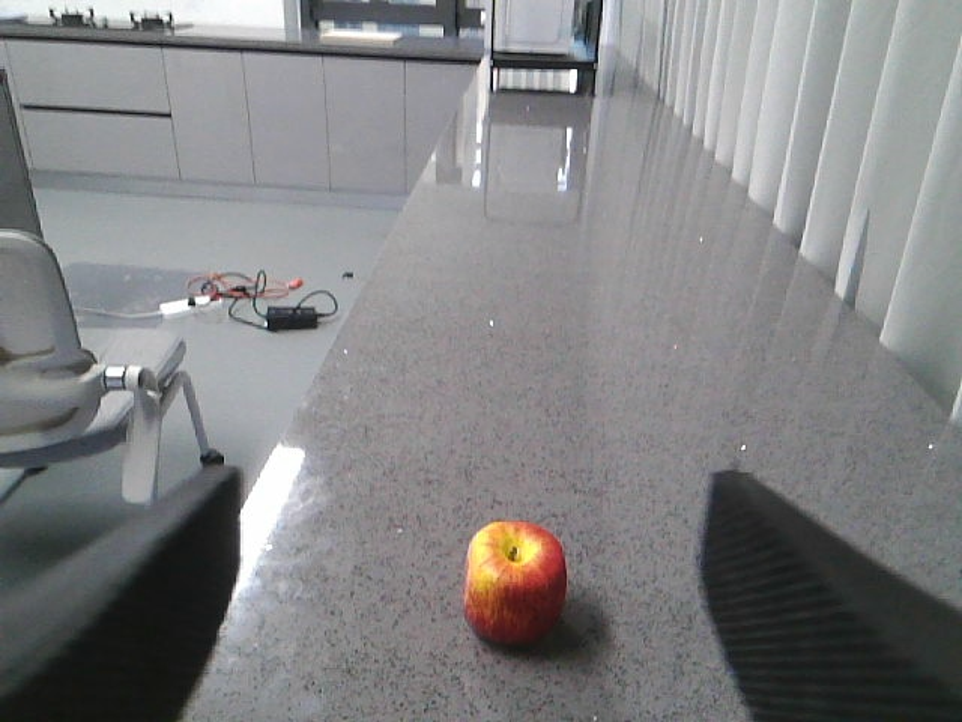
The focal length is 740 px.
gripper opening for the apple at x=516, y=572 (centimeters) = 6
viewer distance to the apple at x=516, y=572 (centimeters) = 47
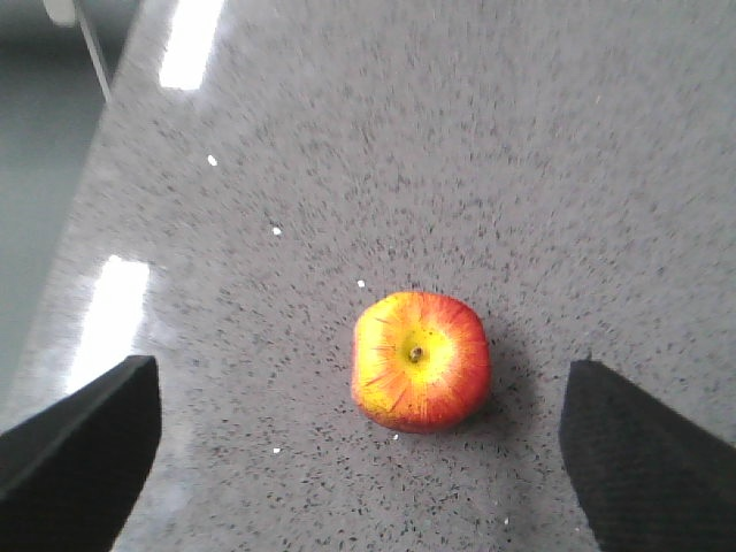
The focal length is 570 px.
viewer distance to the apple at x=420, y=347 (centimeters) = 27
